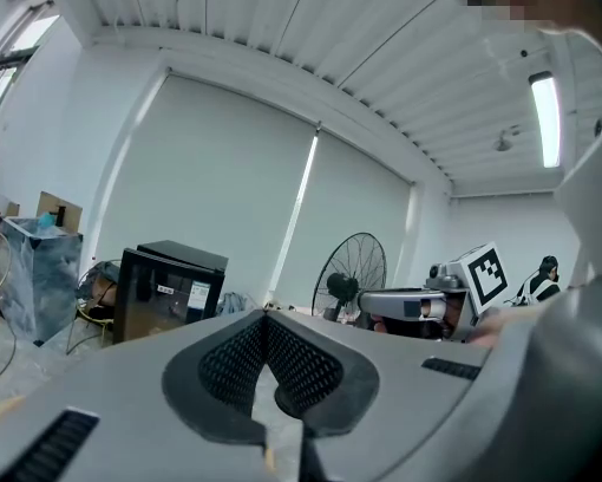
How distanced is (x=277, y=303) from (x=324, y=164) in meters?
1.544

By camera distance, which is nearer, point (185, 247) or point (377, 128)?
point (185, 247)

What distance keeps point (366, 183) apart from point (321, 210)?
2.455 feet

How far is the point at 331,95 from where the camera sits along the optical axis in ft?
4.903

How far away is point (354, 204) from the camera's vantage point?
2.072 metres

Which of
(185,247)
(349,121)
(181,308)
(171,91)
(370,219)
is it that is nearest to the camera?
(181,308)

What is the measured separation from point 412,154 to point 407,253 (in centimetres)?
133.5

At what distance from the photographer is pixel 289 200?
173.6cm

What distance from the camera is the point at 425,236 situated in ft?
7.988

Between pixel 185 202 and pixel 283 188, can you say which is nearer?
pixel 185 202

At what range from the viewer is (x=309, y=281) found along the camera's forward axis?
192.4cm

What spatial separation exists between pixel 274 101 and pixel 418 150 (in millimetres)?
2014

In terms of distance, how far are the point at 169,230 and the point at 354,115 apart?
221.3 cm

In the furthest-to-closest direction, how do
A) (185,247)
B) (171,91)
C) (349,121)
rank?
1. (349,121)
2. (171,91)
3. (185,247)

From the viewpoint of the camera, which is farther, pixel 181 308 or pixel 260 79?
pixel 260 79

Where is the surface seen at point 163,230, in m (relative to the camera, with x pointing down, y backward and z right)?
(-0.066, -1.259, -1.180)

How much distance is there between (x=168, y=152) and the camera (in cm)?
118.6

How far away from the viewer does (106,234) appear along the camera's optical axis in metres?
1.007

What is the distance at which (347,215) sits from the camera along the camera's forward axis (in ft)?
6.696

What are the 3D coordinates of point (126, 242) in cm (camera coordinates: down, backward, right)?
(5.4, -111.1, -149.6)

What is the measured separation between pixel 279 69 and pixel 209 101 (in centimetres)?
75.3

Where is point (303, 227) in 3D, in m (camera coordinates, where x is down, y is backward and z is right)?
(-0.138, -1.833, 0.032)

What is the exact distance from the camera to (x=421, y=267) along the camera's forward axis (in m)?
2.450
